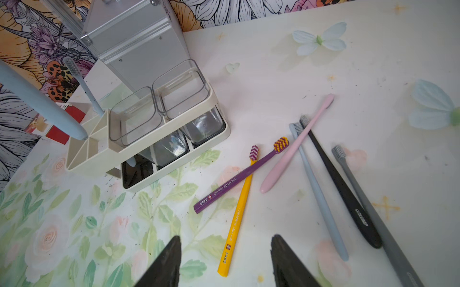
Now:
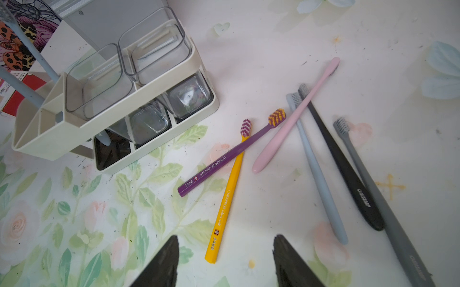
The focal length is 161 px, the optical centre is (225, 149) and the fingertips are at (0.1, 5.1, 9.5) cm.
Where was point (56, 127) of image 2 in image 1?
[101, 152]
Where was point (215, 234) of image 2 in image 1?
[227, 248]
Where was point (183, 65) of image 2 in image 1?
[203, 104]
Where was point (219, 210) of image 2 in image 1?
[230, 226]
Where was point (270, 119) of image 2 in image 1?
[275, 146]
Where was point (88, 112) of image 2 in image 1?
[124, 140]
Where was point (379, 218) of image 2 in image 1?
[377, 236]
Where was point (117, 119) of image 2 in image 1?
[147, 145]
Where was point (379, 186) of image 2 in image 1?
[376, 206]
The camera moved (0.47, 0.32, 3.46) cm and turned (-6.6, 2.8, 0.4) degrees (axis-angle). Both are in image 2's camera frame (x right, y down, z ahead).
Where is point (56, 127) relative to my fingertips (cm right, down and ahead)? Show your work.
In image 1: (101, 152)
Lens distortion: small
Corrected for the turn = (101, 152) rotated by (6.6, -2.8, -0.4) degrees = (87, 134)
Shift in x = 87 - 56 = 31 px
Pixels from centre = 87 - 225 = -138 px
Depth = (focal length * move right - pixels from centre * move ahead) / shift = (161 * 0.47 - (-138) * 3.46) / 31 = (75.67 - (-477.48)) / 31 = 553.15 / 31 = 17.8 cm
Right of the camera ≈ -18.8 cm
Down from the camera ≈ -2.3 cm
Offset = (right, down, depth) - fingertips = (-18.8, -2.3, 17.8) - (0.1, 5.1, 9.5) = (-18.9, -7.4, 8.3) cm
Between the fingers? no
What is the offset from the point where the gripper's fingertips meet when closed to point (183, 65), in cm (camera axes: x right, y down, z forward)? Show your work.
In image 1: (203, 104)
Lens distortion: small, but non-square pixels can throw off triangulation
Depth by eye ≈ 17.7 cm
Right of the camera ≈ -4.6 cm
Down from the camera ≈ -8.6 cm
Offset = (right, down, depth) - fingertips = (-4.6, -8.6, 17.7) - (0.1, 5.1, 9.5) = (-4.7, -13.7, 8.2) cm
Between the fingers? no
